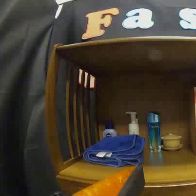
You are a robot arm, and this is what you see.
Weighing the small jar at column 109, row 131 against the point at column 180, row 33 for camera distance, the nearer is the small jar at column 109, row 131.
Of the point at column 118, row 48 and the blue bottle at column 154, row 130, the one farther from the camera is the blue bottle at column 154, row 130.
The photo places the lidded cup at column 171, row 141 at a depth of 55.8 cm.
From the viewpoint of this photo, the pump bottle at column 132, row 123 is 68.2 cm away.
